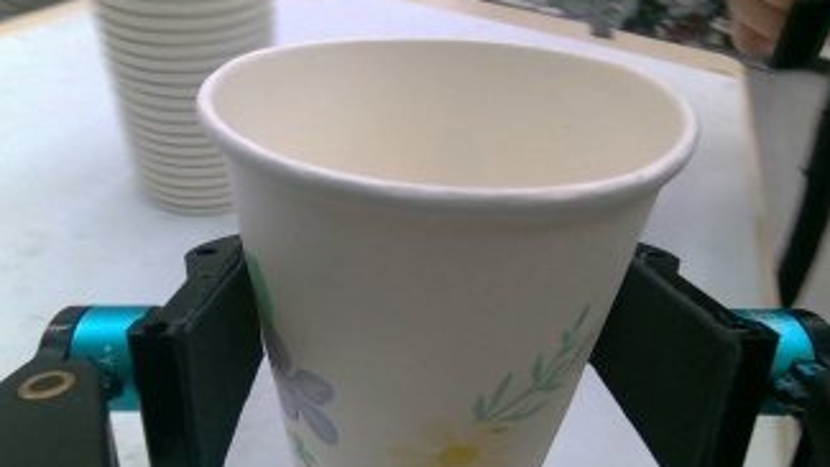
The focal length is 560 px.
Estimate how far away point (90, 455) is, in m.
0.054
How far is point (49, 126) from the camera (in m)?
0.314
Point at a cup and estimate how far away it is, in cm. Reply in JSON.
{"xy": [453, 167], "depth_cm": 10.9}
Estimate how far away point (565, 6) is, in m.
2.598
